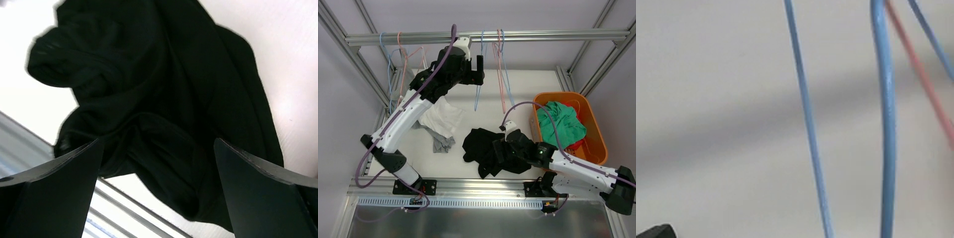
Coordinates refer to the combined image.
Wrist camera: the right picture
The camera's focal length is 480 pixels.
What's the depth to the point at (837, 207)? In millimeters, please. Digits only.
532
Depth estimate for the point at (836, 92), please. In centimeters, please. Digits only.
58.2
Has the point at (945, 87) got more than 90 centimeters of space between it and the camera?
No
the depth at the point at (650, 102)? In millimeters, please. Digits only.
543
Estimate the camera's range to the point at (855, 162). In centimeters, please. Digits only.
55.4
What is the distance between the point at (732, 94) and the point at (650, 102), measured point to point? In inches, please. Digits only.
3.5
